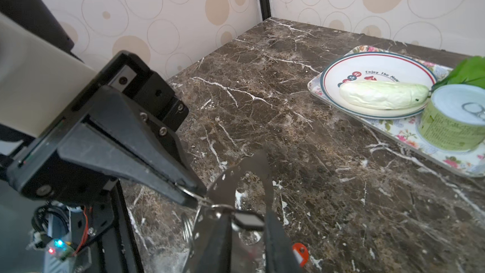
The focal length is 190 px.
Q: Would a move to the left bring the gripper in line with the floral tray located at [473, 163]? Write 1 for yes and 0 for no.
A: 0
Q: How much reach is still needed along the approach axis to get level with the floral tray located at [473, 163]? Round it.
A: 0.14 meters
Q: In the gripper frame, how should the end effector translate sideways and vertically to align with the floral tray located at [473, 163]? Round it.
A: right by 0.32 meters, down by 0.09 meters
